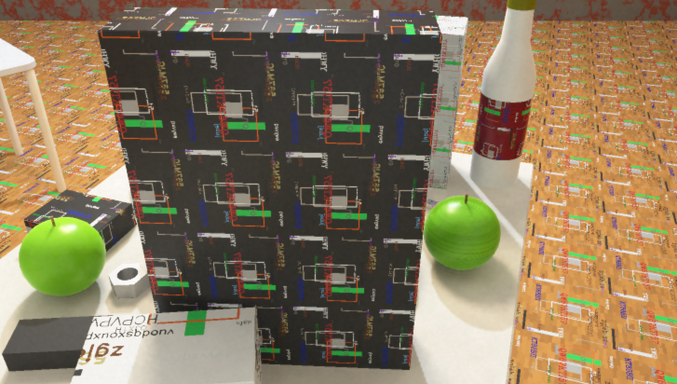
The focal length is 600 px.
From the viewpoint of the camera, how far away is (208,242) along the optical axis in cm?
43.8

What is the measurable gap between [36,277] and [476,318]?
400 millimetres

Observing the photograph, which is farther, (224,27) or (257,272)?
(257,272)

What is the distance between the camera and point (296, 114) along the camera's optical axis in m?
0.382

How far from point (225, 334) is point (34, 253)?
8.51 inches

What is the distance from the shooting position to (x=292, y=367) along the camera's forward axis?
0.499 meters

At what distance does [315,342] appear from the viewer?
0.486 metres

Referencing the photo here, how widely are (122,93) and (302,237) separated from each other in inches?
6.09

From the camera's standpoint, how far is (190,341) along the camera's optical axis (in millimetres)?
435

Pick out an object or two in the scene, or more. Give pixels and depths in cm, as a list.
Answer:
- box (281, 169): 40.4 cm
- block (47, 343): 49.3 cm
- nut (128, 281): 56.7 cm

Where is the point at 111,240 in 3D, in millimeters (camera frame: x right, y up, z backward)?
(-243, -52, -638)

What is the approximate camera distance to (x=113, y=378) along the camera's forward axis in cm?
40.4

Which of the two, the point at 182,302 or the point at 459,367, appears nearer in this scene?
the point at 182,302

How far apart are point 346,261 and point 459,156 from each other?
0.427m

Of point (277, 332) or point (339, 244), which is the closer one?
point (339, 244)

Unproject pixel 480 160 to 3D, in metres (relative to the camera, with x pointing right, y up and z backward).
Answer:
(0.175, 0.038, -0.743)

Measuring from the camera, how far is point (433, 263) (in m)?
0.621

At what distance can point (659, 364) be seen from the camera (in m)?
1.400
